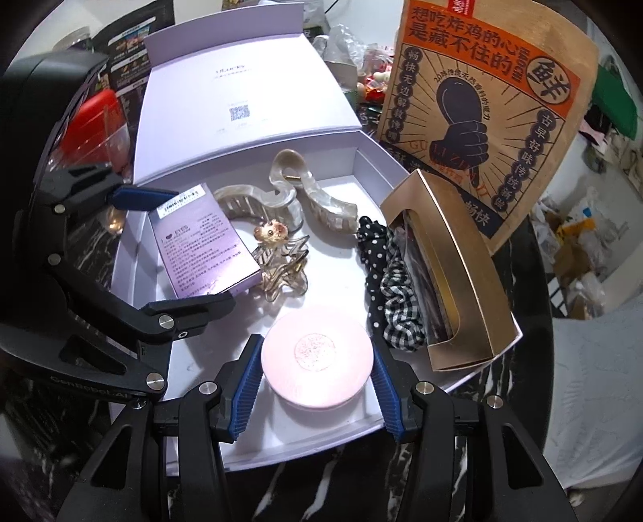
> Compare the depth of the round pink compact at pixel (318, 353) and the spot at (445, 121). Which is farther?
spot at (445, 121)
> Where along the depth axis is the purple carton at pixel (201, 245), counting from the camera (centimeters)? Leave out the unit.
13.8
> Give me the depth of the spot at (473, 278). Answer in centimeters. Leave out the unit.
9.2
